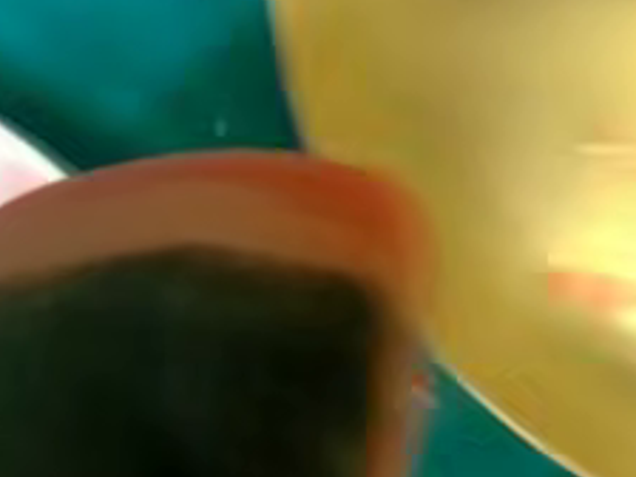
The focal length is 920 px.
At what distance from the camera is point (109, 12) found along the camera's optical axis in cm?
15.7

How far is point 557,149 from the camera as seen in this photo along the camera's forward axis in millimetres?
146

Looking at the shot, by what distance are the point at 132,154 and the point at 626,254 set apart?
0.272 feet

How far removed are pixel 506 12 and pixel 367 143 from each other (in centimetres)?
2.7

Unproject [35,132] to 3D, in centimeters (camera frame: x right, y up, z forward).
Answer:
(-5.2, 2.0, 16.6)

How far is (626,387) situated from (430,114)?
5.3 centimetres

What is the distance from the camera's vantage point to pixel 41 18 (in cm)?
15.9

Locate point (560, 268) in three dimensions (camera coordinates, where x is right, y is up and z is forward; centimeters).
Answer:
(3.7, -0.5, 15.1)

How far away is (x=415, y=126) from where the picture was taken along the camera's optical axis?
0.486ft

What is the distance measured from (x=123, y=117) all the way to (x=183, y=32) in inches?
0.73

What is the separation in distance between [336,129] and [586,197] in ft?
0.128

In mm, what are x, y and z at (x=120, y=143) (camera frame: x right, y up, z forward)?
(-35, 17, 164)

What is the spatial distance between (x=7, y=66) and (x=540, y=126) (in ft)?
0.299

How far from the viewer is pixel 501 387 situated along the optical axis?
6.08 inches

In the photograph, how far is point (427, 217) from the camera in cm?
15.1

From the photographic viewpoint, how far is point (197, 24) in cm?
15.5

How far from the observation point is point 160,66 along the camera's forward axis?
0.519 feet

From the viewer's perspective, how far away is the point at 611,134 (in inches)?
5.65
